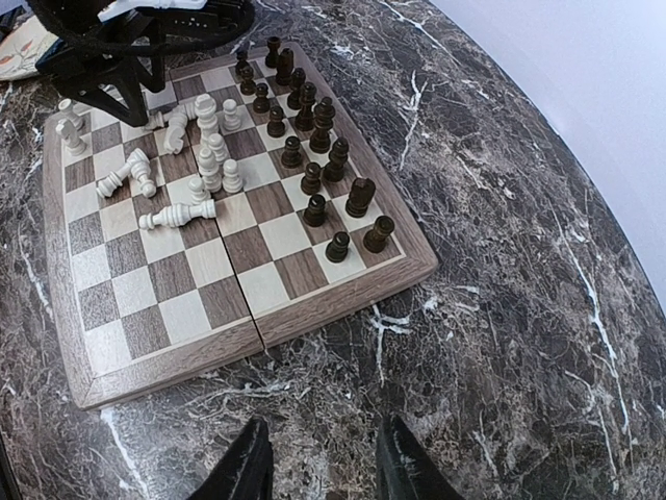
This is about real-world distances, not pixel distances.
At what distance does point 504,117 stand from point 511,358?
0.990ft

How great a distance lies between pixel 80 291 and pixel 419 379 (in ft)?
0.863

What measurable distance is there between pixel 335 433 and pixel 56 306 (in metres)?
0.224

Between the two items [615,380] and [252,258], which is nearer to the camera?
[252,258]

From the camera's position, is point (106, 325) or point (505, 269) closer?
point (106, 325)

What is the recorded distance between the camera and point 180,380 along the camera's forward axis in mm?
214

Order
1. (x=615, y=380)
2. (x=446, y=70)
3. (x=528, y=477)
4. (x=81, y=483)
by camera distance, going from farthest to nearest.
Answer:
1. (x=446, y=70)
2. (x=615, y=380)
3. (x=528, y=477)
4. (x=81, y=483)

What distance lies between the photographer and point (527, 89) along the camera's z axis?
1.485 ft

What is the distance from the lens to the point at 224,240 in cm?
25.0

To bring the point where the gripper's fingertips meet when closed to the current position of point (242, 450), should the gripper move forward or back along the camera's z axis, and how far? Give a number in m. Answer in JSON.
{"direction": "back", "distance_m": 0.020}

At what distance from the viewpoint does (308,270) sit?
0.249 meters

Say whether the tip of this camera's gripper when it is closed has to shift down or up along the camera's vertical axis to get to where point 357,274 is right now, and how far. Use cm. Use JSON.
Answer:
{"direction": "up", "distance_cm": 3.5}

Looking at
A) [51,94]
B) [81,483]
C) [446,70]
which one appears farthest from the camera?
[446,70]

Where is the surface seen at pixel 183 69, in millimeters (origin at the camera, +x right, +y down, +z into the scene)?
(-143, -187, 316)

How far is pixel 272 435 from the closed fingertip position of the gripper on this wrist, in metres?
0.156

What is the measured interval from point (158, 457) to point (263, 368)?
0.104 m

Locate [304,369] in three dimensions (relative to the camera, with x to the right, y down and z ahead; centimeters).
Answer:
(-1.3, 8.5, 24.7)

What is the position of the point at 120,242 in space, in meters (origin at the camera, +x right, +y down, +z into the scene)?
(-0.152, -0.007, 0.237)

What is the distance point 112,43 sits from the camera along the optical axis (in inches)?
6.95

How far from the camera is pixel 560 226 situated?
1.116 ft

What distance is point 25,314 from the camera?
0.223m

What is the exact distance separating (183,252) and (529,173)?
0.373 m

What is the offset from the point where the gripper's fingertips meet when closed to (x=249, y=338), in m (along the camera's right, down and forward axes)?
(-0.049, 0.005, 0.131)

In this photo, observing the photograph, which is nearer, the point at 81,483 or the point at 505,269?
the point at 81,483

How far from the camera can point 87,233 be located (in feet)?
0.774

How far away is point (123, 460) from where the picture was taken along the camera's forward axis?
0.198m

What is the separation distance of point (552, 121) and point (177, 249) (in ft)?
1.723
